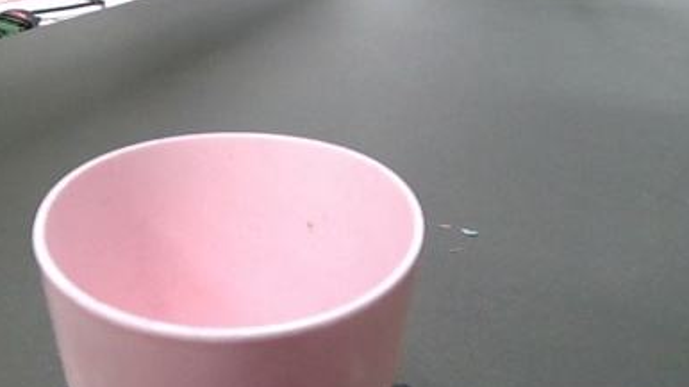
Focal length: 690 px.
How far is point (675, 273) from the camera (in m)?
0.274
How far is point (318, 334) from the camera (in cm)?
9.2
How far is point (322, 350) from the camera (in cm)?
9.4
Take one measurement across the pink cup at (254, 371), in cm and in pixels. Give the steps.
True size ≈ 5.2 cm
Opposite edges: (65, 371), (395, 371)
Size in the image = 395 - 65 = 330 px
